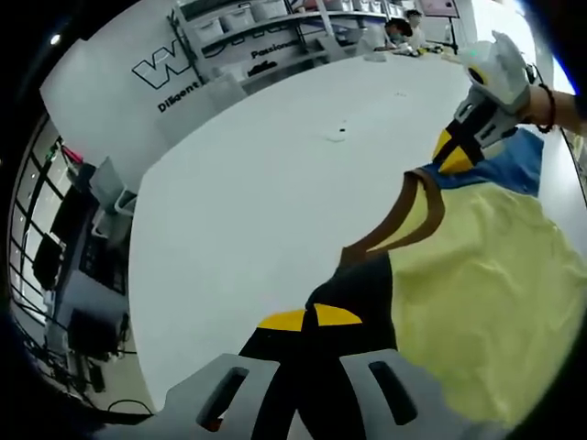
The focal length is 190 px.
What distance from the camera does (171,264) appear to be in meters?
0.336

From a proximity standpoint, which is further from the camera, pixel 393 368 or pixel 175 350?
pixel 175 350

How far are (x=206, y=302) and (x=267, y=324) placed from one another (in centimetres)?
22.6

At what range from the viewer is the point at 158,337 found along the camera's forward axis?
0.700 ft

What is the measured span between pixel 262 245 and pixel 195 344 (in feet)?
0.629

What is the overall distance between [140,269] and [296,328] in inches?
18.74

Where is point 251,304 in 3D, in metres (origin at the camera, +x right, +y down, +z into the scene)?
(-0.063, 0.114, 0.240)

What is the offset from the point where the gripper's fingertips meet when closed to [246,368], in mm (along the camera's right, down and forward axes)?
(-16, 2, -73)

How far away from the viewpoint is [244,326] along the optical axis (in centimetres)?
21.7

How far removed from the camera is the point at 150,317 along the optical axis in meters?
0.246

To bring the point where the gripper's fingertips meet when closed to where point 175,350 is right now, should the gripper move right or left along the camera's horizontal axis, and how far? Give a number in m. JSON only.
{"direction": "left", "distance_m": 0.180}

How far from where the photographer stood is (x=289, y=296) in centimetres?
23.6

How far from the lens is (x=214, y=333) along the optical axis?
0.215 meters

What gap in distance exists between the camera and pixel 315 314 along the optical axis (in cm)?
9.1

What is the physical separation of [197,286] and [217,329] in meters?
0.094

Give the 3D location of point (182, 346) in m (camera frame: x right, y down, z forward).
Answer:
(-0.168, 0.185, 0.201)

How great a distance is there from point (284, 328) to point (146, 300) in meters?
0.377

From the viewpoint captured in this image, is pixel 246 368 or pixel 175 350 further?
pixel 175 350

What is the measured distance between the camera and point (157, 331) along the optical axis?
0.732ft

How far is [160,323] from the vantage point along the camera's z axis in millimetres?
235

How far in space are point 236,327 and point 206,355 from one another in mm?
62

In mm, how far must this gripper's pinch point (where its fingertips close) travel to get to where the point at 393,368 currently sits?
86

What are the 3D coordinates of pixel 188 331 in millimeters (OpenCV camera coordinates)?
(-163, 165, 220)
